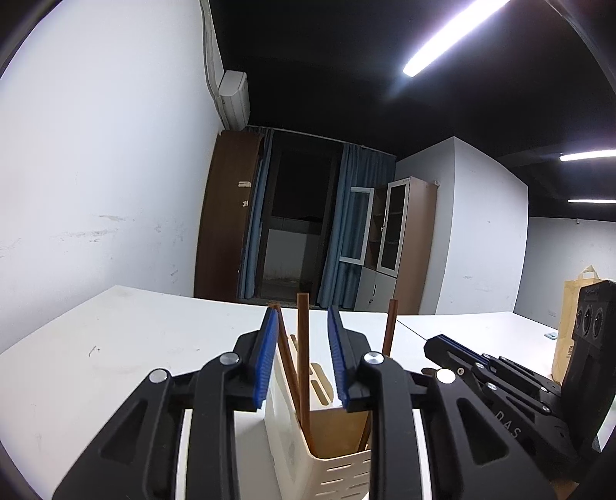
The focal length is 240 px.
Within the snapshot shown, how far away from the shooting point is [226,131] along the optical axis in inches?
79.15

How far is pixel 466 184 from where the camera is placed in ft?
6.531

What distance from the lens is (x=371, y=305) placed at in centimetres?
263.5

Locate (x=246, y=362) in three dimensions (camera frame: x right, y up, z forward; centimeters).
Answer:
(-2.2, -3.9, 8.1)

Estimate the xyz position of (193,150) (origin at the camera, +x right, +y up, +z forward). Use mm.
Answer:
(-839, 806, 1508)

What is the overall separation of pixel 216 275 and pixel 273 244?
4.797 feet

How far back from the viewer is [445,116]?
1920 millimetres

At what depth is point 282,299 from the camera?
3.322 m

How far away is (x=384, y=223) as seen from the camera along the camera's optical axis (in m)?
2.602

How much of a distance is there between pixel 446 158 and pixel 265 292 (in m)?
2.993

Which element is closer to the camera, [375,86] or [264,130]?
[375,86]

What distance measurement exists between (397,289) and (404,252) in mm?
368

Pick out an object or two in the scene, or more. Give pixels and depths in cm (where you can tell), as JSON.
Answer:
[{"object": "white tabletop", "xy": [127, 346], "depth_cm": 39.3}, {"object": "brown paper bag", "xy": [569, 319]}]

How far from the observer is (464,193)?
199.5 centimetres

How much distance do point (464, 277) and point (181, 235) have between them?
2674 mm

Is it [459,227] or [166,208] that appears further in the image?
[459,227]

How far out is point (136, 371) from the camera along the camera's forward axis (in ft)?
1.074

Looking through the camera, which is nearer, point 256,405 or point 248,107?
point 256,405
